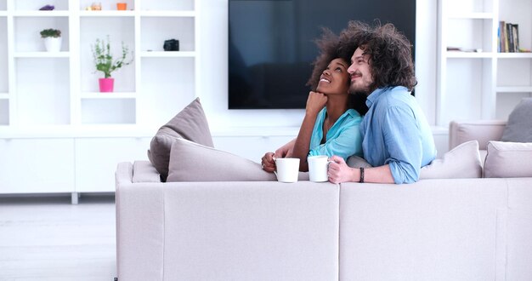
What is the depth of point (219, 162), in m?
2.686
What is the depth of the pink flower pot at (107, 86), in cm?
596.1
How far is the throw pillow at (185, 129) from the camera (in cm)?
328.3
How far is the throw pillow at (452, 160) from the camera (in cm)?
281.6
